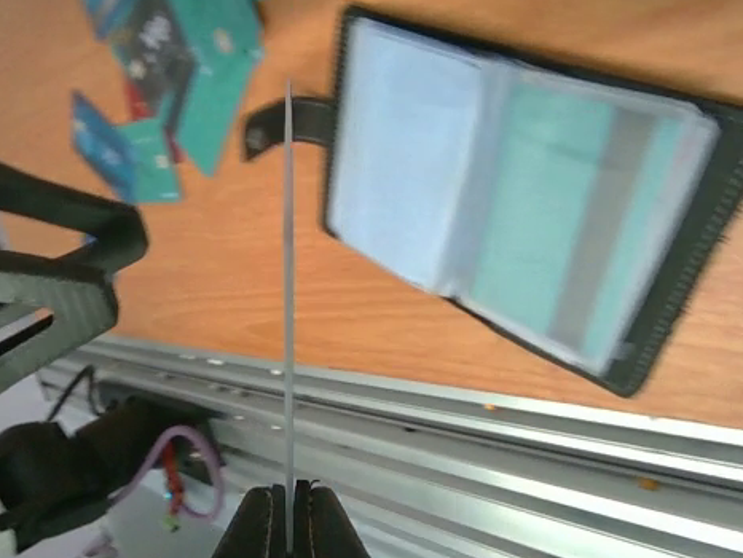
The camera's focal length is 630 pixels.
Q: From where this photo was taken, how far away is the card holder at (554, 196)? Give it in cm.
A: 21.0 cm.
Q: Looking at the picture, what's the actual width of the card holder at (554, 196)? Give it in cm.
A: 9.9 cm.
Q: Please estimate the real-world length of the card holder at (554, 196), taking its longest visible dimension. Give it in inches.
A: 6.0 in.
